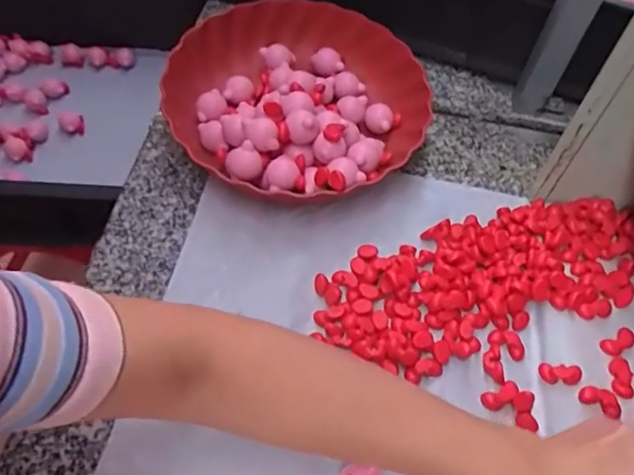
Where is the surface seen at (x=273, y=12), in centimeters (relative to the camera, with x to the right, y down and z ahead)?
(-4.2, -22.3, 54.0)

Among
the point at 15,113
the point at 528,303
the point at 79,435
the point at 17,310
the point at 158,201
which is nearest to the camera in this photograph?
the point at 17,310

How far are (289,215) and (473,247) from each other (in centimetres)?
16.4

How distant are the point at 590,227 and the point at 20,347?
17.10 inches

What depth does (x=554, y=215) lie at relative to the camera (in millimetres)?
475

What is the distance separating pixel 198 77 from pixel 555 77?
0.354 metres

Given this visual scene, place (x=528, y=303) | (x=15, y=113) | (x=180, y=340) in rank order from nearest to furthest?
(x=180, y=340)
(x=528, y=303)
(x=15, y=113)

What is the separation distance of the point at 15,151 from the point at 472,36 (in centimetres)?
64.1

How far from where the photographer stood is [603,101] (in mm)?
395

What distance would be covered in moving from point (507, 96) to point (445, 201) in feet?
0.582

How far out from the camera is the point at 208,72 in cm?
53.3

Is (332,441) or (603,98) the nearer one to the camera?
(332,441)

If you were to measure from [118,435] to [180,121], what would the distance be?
0.271m

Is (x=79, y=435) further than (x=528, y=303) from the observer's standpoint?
No

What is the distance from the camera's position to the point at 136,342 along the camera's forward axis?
10.96 inches

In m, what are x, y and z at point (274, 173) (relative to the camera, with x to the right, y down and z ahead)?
(-0.036, -0.055, 0.471)

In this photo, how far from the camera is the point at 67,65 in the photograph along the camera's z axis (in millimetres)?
937

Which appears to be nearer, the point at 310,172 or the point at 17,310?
the point at 17,310

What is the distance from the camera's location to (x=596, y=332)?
0.427 meters

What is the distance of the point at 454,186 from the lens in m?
0.522

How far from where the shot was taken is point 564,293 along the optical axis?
0.429m

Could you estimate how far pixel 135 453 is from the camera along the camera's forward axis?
0.369m

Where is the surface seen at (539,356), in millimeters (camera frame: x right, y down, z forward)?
(183, 98, 429)
